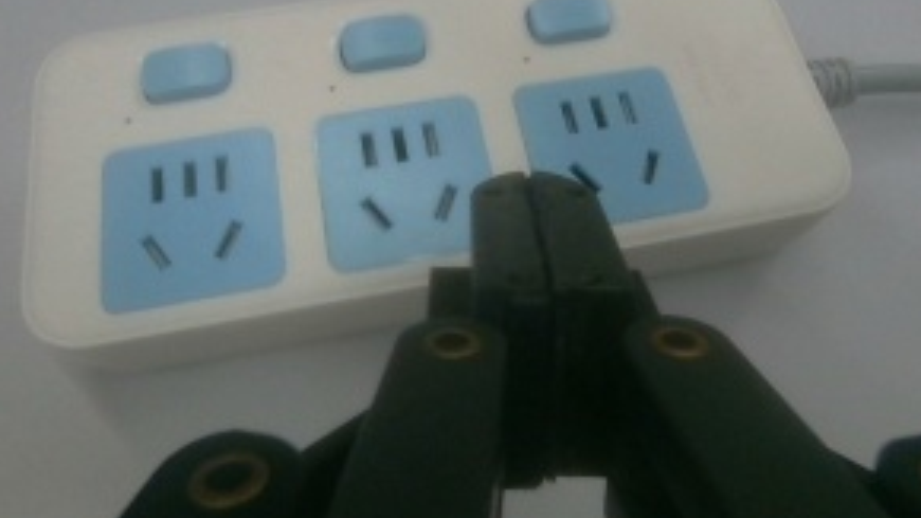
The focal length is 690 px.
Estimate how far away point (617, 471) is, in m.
0.07
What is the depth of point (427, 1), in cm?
15.9
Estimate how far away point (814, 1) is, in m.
0.20
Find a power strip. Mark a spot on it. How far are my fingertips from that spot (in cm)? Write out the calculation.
Where the fingertips would meet: at (520, 224), depth: about 11.2 cm
Power strip: at (268, 144), depth: about 14.2 cm
Ahead = object depth - fingertip depth = 14.2 - 11.2 = 3.0 cm
Right of the fingertips: about -4.9 cm
Down from the fingertips: about -1.5 cm
Straight-line distance = sqrt(ahead^2 + right^2 + down^2) = sqrt(3.0^2 + (-4.9)^2 + (-1.5)^2) = 5.9 cm
